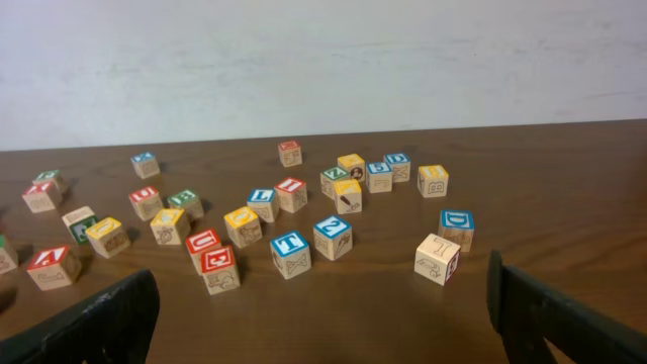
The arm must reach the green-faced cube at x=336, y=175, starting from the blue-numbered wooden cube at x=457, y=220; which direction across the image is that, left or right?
Left
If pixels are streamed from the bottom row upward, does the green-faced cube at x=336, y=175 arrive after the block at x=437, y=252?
Yes
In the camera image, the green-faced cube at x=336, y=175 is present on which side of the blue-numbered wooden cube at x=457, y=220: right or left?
Left
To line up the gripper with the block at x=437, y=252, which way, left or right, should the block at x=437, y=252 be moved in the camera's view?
Left
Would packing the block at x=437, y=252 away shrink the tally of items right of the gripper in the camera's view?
Yes
